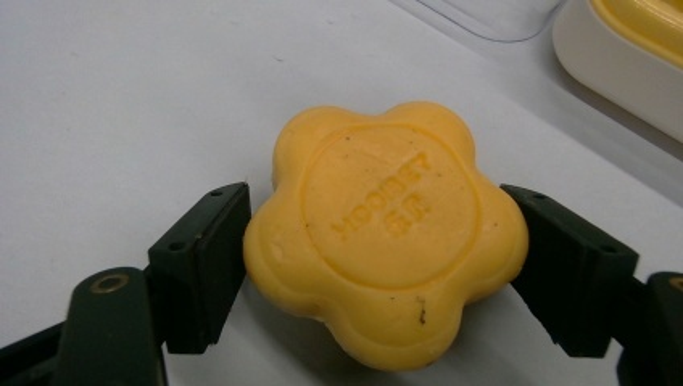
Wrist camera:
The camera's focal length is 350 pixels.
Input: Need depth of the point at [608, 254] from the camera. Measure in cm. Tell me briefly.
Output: 6.2 centimeters or so.
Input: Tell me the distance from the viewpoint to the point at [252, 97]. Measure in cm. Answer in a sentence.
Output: That's 12.5 centimeters.
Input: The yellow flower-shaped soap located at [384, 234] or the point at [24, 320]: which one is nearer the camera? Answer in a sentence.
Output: It's the yellow flower-shaped soap located at [384, 234].
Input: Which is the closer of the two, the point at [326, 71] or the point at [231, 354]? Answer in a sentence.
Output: It's the point at [231, 354].
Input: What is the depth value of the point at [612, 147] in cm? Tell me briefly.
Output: 12.3 centimeters or so.
